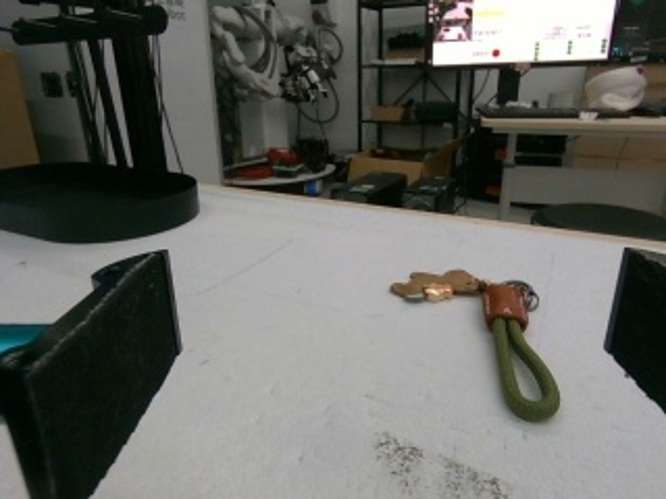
**What is the distance between the camera and pixel column 350, row 113? (Unit: metres) Reply in plain English.**
Somewhere near 3.44m.

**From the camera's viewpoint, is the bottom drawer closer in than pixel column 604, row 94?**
I'd need a view that shows the bottom drawer, and this one doesn't.

